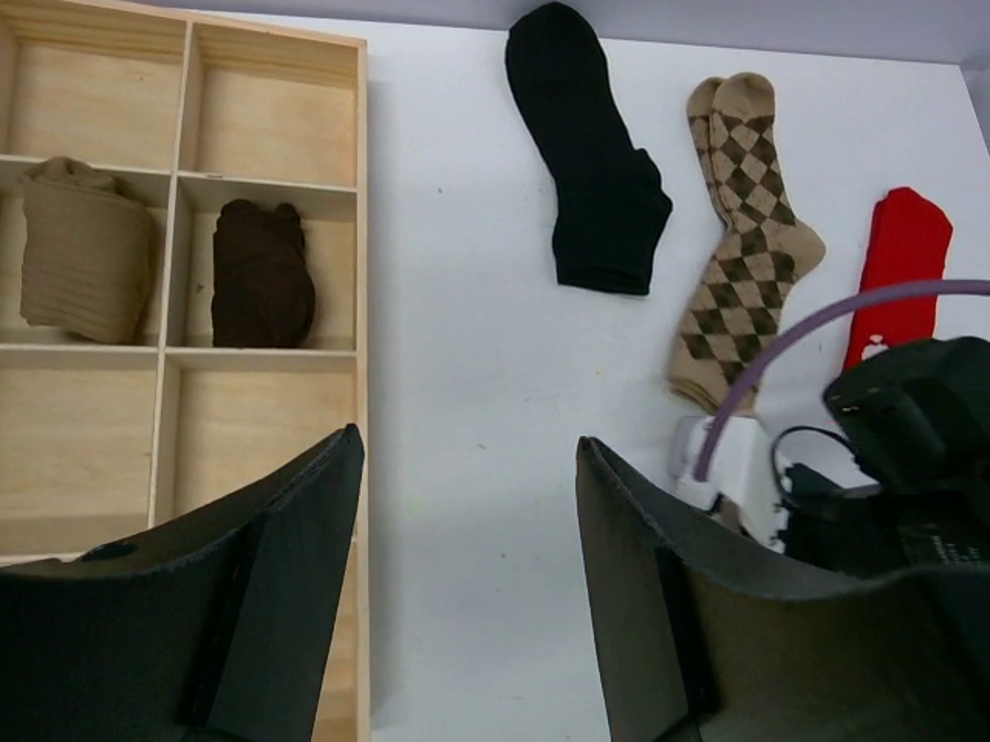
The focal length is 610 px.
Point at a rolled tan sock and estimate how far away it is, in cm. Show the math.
Location: (85, 248)
Endpoints: (88, 167), (88, 339)
Apparent size = 339 - 167 = 172 px
Actual size: about 9.9 cm
Depth = focal length * actual size / apparent size = 610 * 9.9 / 172 = 35.1 cm
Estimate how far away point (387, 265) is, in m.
0.43
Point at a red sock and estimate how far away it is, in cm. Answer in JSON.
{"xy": [901, 248], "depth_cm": 56.0}
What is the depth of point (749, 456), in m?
0.33
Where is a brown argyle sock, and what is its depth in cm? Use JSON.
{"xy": [743, 232], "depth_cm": 51.0}
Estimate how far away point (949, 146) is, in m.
0.62
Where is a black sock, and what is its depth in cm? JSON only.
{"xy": [596, 172], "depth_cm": 47.7}
